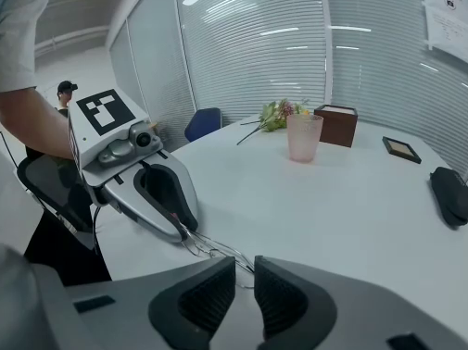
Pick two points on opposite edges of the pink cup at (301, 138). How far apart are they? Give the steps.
Physical size ≈ 6.6 cm
Edges: (287, 138), (319, 138)
Size in pixels = 319 − 287 = 32 px
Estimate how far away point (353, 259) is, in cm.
12.8
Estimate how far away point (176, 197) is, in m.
0.162
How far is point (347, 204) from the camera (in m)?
0.194
